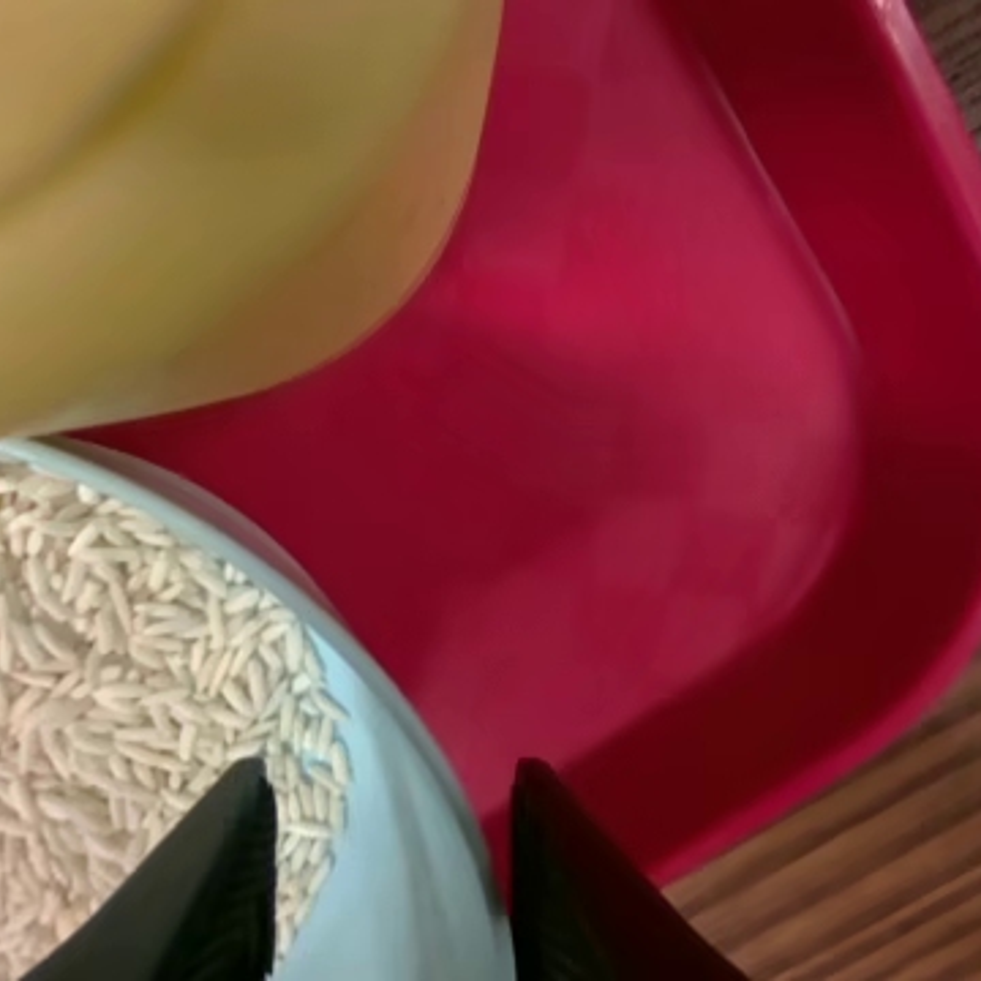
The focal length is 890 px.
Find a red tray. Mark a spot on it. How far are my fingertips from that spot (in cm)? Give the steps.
Where the fingertips would meet: pixel (390, 804), depth: about 9.5 cm
Red tray: pixel (649, 491), depth: about 12.1 cm
Ahead = object depth - fingertip depth = 12.1 - 9.5 = 2.6 cm
Right of the fingertips: about 3.5 cm
Down from the fingertips: about -3.4 cm
Total distance = sqrt(ahead^2 + right^2 + down^2) = sqrt(2.6^2 + 3.5^2 + (-3.4)^2) = 5.5 cm
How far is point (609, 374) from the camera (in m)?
0.117
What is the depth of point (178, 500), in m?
0.109
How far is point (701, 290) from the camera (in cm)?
11.5
